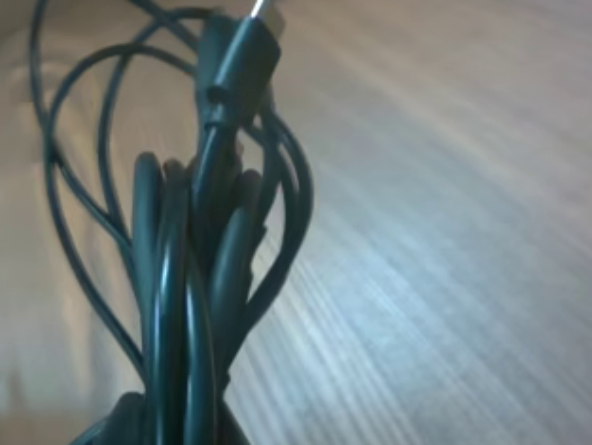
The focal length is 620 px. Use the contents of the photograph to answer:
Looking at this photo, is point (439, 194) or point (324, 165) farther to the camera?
point (324, 165)

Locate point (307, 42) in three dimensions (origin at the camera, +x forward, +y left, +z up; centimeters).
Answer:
(54.1, -0.8, 15.7)

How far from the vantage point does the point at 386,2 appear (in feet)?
1.822

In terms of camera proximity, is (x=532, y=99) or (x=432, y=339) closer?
(x=432, y=339)

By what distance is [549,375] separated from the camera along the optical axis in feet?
0.972

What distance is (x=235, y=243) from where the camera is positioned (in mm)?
99

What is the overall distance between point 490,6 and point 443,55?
7.1cm

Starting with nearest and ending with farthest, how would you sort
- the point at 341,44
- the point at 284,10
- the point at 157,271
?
the point at 157,271 → the point at 341,44 → the point at 284,10

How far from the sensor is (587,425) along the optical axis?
280mm

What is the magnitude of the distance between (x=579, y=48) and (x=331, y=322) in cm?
26.8

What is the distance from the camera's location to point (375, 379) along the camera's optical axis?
310mm

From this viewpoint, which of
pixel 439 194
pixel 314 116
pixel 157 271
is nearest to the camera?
pixel 157 271

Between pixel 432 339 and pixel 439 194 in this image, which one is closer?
pixel 432 339

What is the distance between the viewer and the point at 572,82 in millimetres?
429

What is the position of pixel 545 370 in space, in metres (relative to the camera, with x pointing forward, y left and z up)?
(0.298, -0.108, -0.065)

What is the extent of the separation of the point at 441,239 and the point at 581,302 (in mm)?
73

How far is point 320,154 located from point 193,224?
0.342 meters

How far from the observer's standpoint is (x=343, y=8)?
56.6 cm

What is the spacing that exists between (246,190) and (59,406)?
0.922ft

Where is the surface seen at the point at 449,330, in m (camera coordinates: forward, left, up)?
(0.321, -0.072, -0.052)

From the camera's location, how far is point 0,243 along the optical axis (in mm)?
444

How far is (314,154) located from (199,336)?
1.171 ft

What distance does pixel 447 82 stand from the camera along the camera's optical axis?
1.503 ft
